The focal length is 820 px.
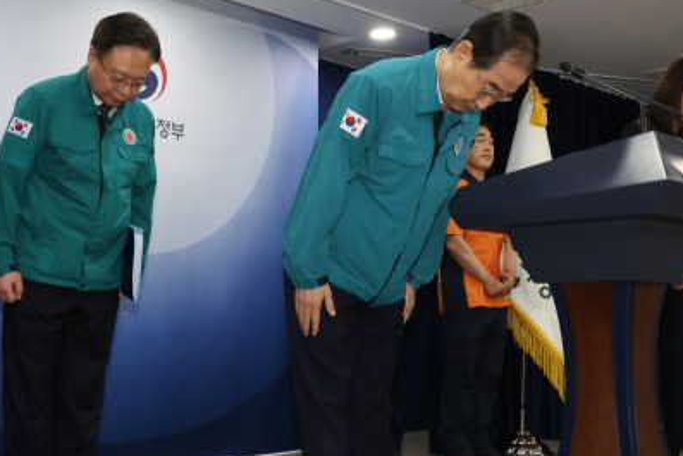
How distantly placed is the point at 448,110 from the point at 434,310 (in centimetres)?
283

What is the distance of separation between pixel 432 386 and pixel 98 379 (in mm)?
2393

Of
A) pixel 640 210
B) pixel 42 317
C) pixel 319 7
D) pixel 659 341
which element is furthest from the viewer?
pixel 319 7

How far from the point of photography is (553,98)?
5.49 m

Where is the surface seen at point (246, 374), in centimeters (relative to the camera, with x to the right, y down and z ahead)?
(-48, 74, 412)

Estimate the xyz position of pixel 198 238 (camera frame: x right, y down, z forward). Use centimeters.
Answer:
(-69, 5, 391)

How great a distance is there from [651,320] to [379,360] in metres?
0.60

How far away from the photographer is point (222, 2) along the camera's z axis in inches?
161

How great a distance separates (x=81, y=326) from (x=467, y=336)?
6.66ft

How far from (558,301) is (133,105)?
52.6 inches

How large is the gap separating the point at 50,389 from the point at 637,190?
1.61 meters

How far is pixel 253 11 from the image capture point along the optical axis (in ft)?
13.9

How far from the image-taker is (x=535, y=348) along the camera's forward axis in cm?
428

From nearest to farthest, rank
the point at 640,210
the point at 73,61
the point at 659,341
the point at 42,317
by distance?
the point at 640,210 < the point at 42,317 < the point at 659,341 < the point at 73,61

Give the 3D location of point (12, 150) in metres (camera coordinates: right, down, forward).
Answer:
(-0.90, -0.21, 2.19)

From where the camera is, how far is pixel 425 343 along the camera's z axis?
5654mm

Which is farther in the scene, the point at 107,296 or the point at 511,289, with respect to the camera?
the point at 511,289

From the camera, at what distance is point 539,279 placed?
186 centimetres

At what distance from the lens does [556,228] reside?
5.94 ft

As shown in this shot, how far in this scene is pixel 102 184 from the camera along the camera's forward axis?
7.44ft

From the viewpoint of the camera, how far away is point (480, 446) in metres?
3.85

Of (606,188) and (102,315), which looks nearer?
(606,188)

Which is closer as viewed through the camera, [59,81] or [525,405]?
[59,81]
